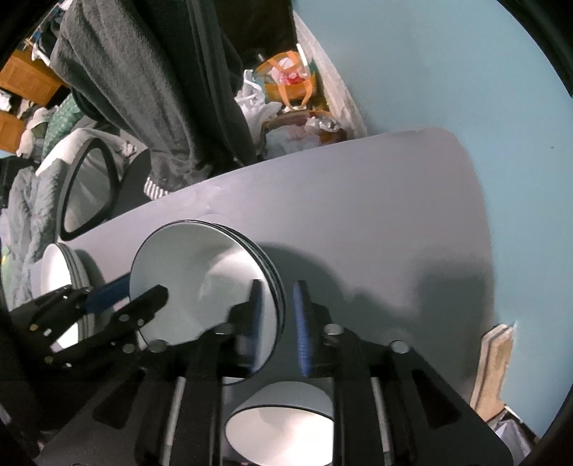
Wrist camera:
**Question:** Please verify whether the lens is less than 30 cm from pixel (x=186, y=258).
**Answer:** yes

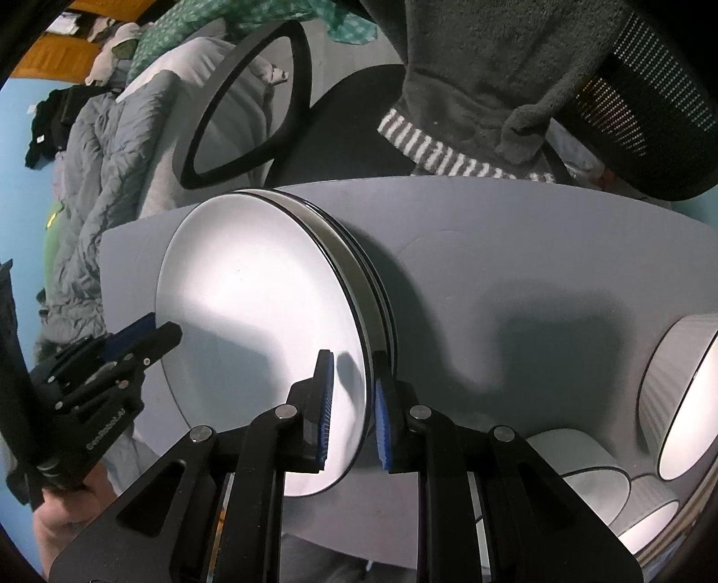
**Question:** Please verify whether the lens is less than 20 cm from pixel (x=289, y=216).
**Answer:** yes

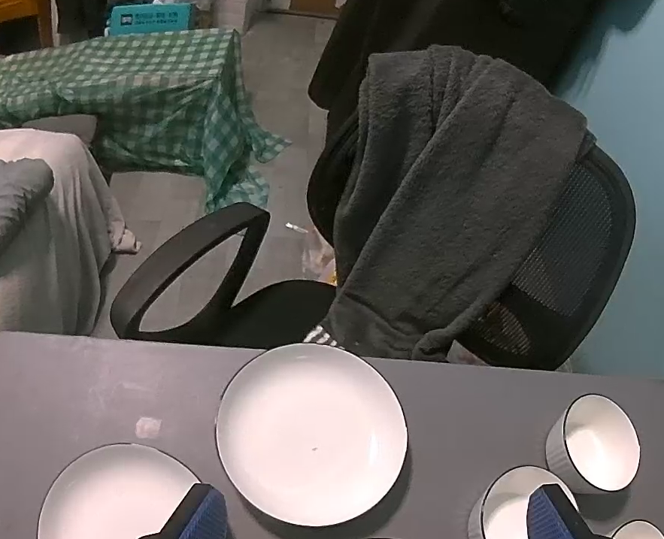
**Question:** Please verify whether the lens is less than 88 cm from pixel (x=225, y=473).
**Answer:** yes

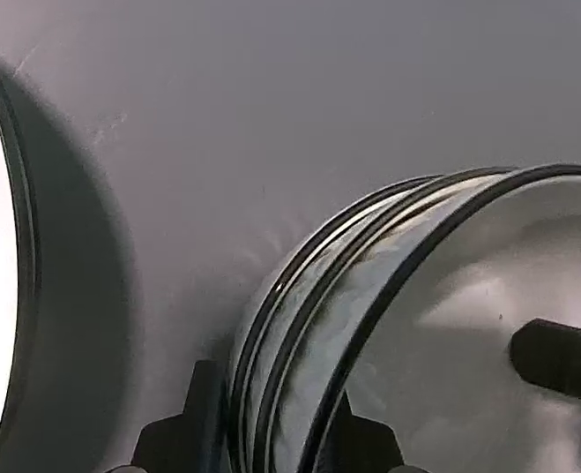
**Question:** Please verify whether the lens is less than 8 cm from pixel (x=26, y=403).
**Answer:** no

